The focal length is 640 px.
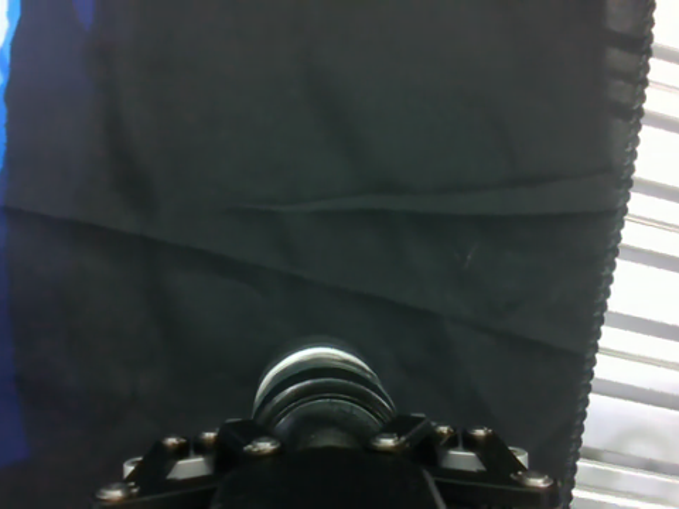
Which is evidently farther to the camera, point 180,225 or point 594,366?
point 594,366

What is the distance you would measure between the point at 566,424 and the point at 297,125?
0.739ft

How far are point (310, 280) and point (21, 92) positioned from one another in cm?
17.8

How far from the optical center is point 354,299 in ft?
1.15

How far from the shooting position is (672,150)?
1.223ft

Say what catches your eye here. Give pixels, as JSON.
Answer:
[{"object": "dark round lid", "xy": [324, 412]}]

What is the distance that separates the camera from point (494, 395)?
359 mm

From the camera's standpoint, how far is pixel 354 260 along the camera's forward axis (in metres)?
0.35

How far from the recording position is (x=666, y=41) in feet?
1.22

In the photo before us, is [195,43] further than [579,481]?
No

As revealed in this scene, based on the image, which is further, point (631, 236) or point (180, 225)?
point (631, 236)

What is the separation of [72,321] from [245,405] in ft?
0.33

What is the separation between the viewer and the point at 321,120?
34.8 centimetres

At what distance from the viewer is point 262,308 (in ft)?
1.13

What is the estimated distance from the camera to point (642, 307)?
371 mm

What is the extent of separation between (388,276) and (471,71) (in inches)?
4.87

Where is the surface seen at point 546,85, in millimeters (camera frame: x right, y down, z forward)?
(117, -96, 362)

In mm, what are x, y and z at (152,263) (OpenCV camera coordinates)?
(-99, 5, 338)
